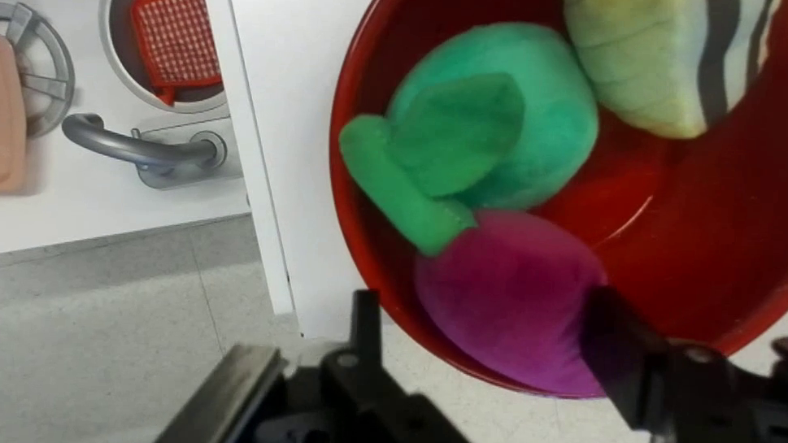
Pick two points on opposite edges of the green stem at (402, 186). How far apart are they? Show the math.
Actual size ≈ 4.4 cm
Opposite edges: (345, 127), (452, 239)
Apparent size = sqrt((452 - 345)^2 + (239 - 127)^2) = 155 px
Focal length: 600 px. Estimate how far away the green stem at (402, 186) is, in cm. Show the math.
Depth = focal length * actual size / apparent size = 600 * 4.4 / 155 = 17.0 cm
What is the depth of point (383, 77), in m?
0.190
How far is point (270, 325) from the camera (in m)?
1.124
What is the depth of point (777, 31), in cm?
17.0
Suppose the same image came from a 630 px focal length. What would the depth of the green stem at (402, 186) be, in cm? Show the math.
Depth = focal length * actual size / apparent size = 630 * 4.4 / 155 = 17.9 cm
